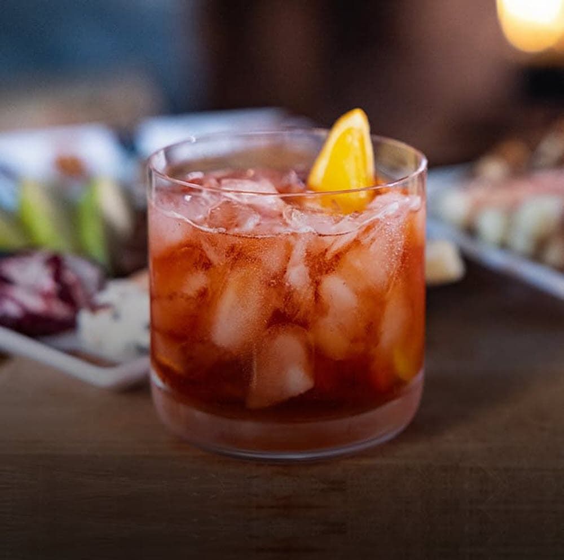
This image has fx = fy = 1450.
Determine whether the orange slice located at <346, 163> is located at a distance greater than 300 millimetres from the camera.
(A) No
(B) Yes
B
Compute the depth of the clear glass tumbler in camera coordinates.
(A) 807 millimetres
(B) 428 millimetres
B
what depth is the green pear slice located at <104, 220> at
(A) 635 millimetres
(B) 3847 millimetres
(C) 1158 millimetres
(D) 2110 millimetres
A
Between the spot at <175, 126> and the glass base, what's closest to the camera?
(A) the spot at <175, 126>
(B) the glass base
B
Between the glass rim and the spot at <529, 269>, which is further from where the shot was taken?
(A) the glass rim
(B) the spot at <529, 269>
B
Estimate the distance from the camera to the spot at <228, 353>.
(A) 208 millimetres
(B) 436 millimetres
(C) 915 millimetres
B
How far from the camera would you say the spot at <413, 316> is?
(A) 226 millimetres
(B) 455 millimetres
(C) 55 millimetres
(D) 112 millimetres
B
